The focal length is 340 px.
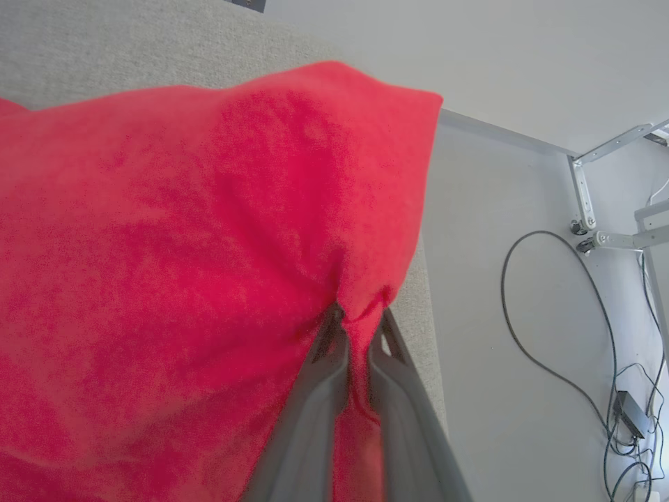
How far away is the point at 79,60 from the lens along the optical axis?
0.209 m

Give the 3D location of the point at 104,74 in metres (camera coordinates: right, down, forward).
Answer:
(-0.140, -0.107, 0.213)

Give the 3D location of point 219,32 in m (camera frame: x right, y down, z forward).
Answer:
(-0.086, -0.164, 0.258)

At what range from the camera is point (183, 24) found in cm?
24.7

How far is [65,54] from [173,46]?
6.4 centimetres

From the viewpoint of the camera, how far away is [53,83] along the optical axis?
0.650ft

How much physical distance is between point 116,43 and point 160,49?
0.084ft

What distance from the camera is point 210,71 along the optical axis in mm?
247

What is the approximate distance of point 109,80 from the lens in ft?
0.698

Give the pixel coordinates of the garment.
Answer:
(152,238)

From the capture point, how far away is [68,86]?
201mm

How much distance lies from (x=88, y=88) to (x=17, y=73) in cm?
3.4

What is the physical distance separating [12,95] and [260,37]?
170 mm

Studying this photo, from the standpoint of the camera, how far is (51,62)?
0.201 meters

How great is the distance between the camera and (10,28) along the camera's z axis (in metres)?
0.196
